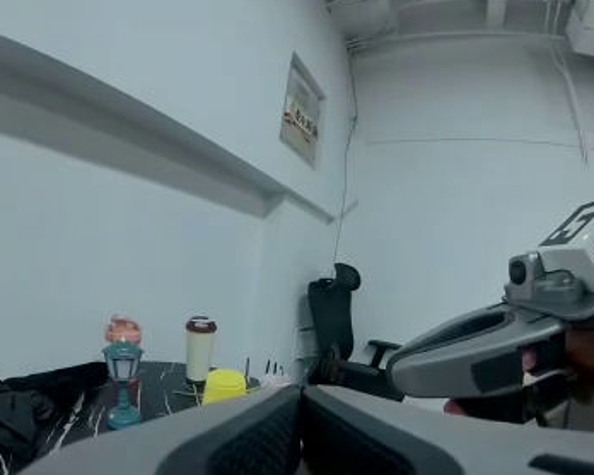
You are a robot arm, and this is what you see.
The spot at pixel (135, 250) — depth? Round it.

77 centimetres

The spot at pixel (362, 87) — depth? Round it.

207 centimetres

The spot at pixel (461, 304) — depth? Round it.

148 centimetres

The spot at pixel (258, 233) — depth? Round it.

136 centimetres

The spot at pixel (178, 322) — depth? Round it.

91 centimetres

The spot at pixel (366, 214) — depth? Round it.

188 centimetres

